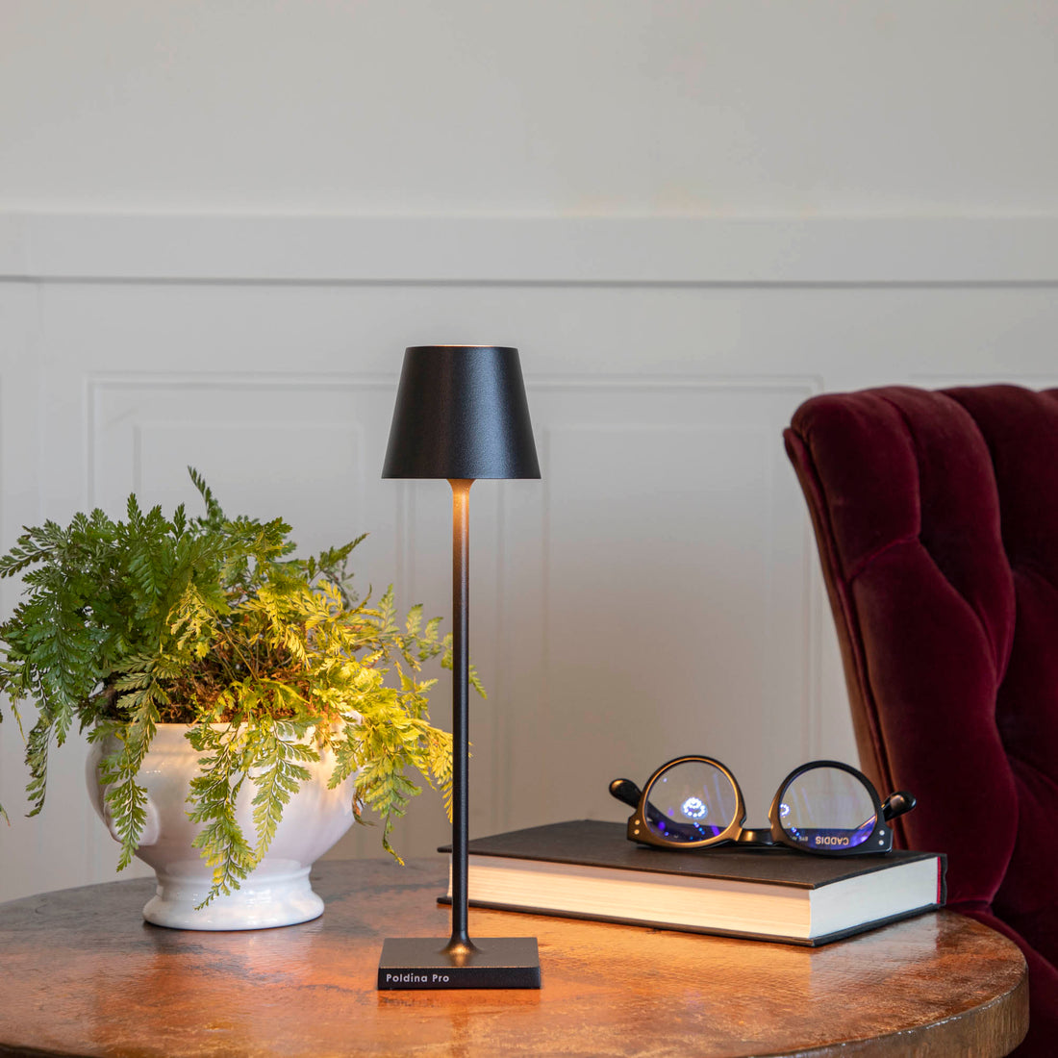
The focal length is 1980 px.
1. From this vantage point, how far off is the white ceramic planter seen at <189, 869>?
Looking through the camera, the white ceramic planter seen at <189, 869> is about 39.0 inches away.
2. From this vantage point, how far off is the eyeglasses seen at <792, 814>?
Looking through the camera, the eyeglasses seen at <792, 814> is about 40.5 inches away.
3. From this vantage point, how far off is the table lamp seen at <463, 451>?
Looking through the camera, the table lamp seen at <463, 451> is about 35.5 inches away.
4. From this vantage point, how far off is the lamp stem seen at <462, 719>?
Looking through the camera, the lamp stem seen at <462, 719> is about 36.2 inches away.
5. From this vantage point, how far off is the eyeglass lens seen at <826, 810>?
Looking through the camera, the eyeglass lens seen at <826, 810> is about 40.4 inches away.
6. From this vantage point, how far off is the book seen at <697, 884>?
Looking through the camera, the book seen at <697, 884> is about 38.3 inches away.
